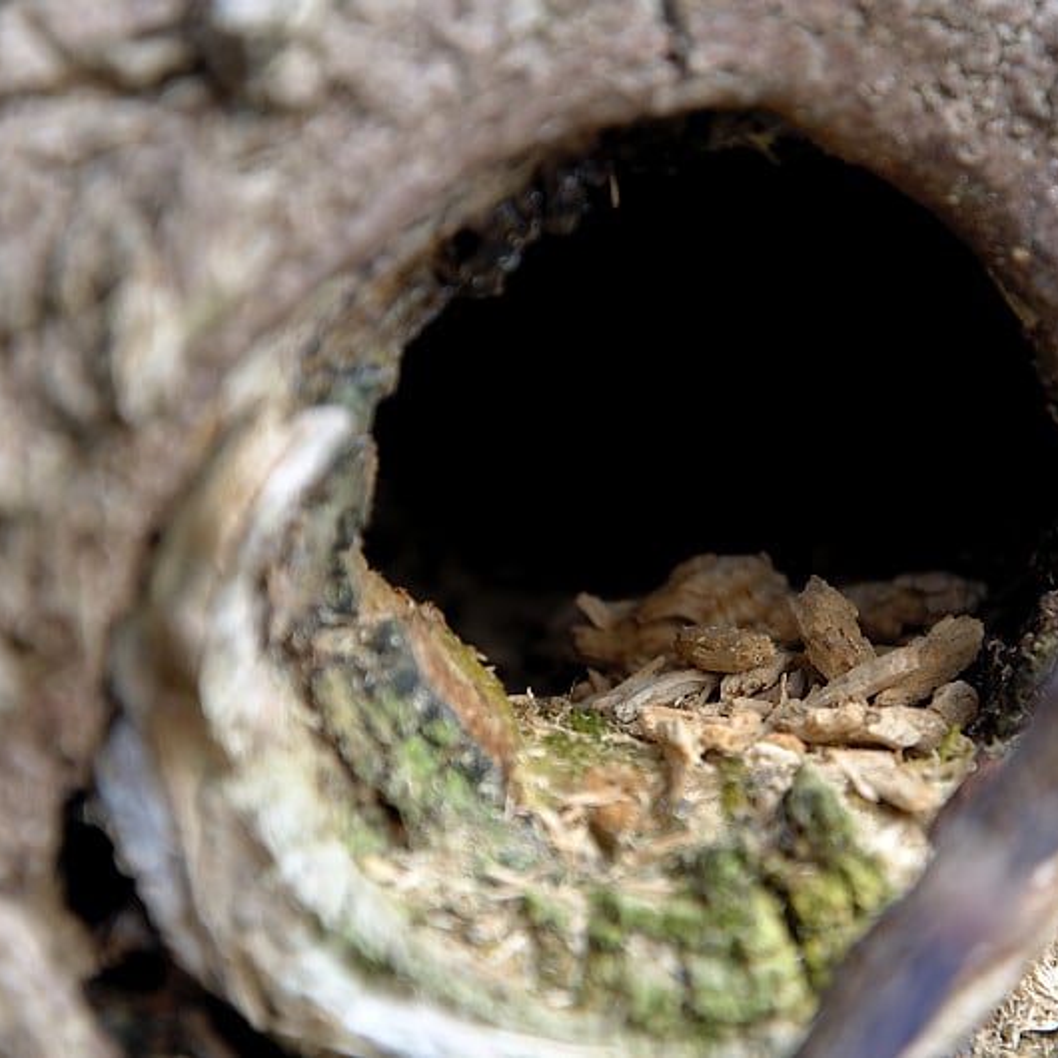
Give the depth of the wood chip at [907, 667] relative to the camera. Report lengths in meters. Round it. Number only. 0.14
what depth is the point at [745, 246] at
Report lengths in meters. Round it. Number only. 0.17
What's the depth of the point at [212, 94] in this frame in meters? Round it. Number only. 0.12
